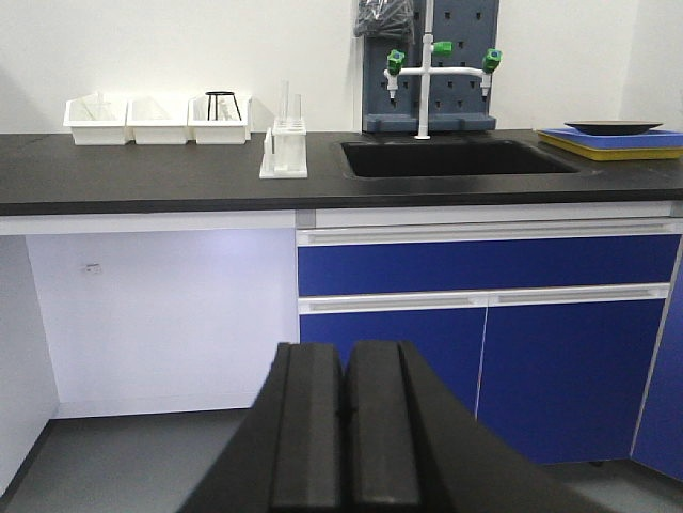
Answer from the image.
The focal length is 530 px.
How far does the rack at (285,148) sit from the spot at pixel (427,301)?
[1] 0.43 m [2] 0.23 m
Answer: [1]
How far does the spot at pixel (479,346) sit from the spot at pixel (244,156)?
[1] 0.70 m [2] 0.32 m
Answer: [1]
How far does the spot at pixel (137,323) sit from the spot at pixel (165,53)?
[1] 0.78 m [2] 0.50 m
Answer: [1]
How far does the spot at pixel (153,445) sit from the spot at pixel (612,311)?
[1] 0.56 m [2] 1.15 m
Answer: [2]
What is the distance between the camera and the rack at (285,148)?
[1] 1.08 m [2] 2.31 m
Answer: [1]
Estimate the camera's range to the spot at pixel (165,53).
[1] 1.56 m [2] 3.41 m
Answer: [1]
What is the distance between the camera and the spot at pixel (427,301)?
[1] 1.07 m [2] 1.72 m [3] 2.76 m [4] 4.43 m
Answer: [1]
